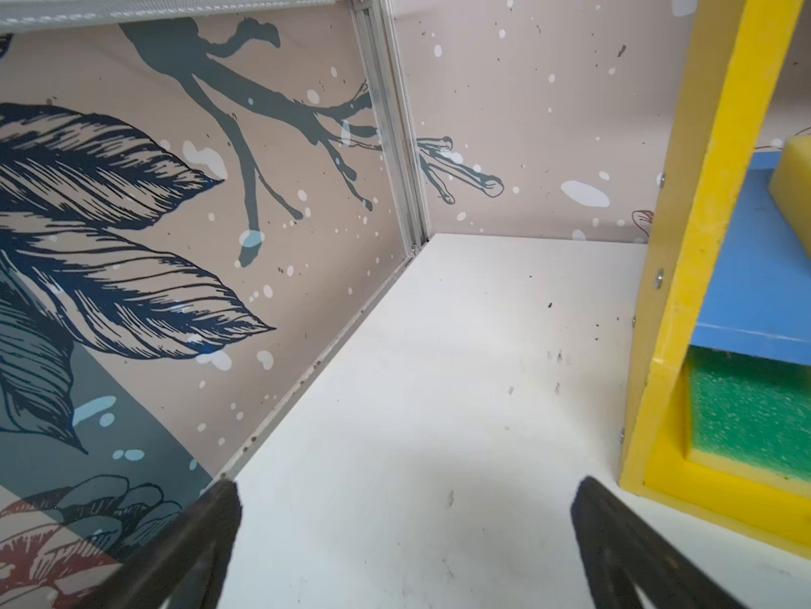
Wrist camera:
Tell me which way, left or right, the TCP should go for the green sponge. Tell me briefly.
Right, no doubt.
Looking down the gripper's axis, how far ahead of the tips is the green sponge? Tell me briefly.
Estimated 9.0 centimetres.
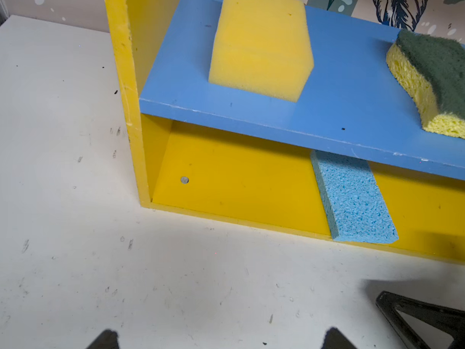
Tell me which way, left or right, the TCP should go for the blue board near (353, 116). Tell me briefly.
Right, no doubt.
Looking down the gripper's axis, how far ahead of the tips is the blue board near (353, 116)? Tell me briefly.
Estimated 14.5 centimetres.
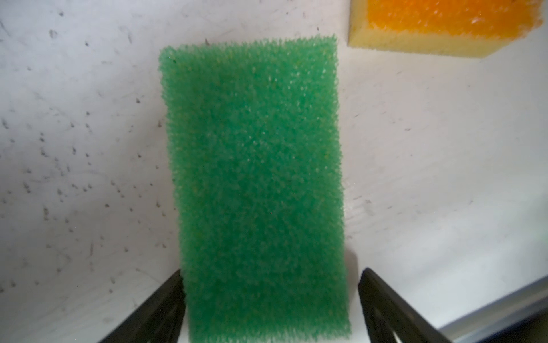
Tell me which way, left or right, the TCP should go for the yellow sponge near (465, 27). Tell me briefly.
Right, no doubt.
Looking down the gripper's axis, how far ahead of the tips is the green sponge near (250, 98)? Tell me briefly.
Estimated 1.4 centimetres.
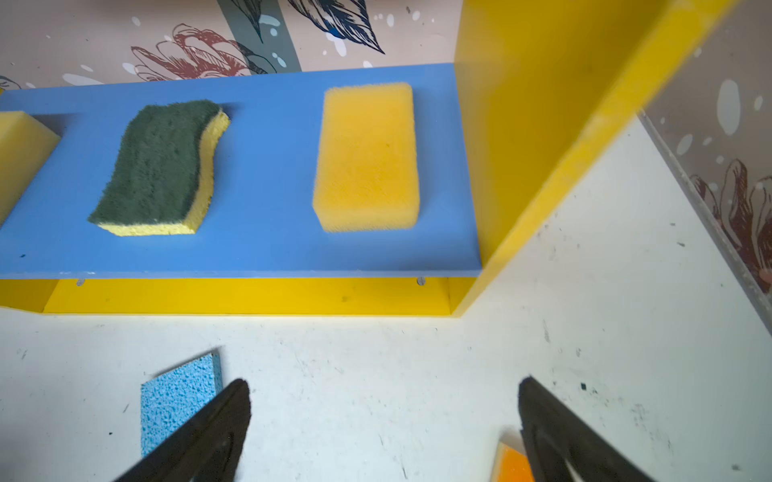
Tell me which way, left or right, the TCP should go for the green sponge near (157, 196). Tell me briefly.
Left, no doubt.
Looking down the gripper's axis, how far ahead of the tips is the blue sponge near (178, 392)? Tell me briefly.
Estimated 11.8 centimetres.
